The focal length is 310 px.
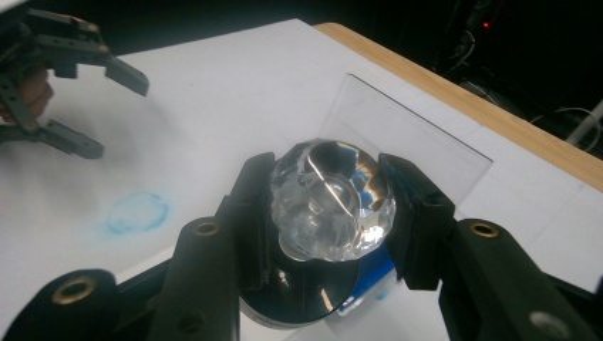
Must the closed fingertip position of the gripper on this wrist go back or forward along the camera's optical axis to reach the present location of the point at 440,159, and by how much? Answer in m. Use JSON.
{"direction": "forward", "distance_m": 0.115}

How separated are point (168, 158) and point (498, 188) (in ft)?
1.102

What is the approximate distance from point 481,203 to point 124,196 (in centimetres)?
33.1

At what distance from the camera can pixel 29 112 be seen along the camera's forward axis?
0.755ft

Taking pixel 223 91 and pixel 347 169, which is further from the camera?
pixel 223 91

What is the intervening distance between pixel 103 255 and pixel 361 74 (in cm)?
39.1

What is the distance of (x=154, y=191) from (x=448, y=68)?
186.6 centimetres

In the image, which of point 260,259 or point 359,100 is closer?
point 260,259

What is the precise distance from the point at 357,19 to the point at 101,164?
1359 millimetres

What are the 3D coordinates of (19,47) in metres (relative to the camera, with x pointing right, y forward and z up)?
(-0.217, 0.238, 0.096)

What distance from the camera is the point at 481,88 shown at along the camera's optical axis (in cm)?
177.7

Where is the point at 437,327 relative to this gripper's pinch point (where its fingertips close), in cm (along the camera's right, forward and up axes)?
(8.6, 10.0, -10.0)

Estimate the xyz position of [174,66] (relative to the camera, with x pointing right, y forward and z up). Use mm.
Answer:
(-180, 439, 151)

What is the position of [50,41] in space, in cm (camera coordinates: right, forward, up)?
(-20.5, 25.2, 10.7)

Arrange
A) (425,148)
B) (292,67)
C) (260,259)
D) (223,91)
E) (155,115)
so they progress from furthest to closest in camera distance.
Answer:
(292,67) > (223,91) > (155,115) > (425,148) > (260,259)

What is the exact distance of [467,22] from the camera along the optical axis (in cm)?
162.1

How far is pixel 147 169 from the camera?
0.977ft

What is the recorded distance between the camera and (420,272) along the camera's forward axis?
0.081 metres

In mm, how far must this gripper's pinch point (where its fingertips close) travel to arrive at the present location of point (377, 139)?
163

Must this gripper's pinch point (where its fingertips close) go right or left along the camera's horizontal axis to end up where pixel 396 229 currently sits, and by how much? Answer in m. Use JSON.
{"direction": "right", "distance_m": 0.018}

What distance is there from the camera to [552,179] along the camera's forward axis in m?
0.326

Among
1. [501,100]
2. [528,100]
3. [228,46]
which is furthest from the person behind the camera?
[501,100]

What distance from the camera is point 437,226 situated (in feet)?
0.253

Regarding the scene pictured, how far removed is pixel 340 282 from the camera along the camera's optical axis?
0.100 meters

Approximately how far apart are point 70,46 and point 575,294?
13.54 inches

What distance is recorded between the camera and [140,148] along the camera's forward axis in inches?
12.53
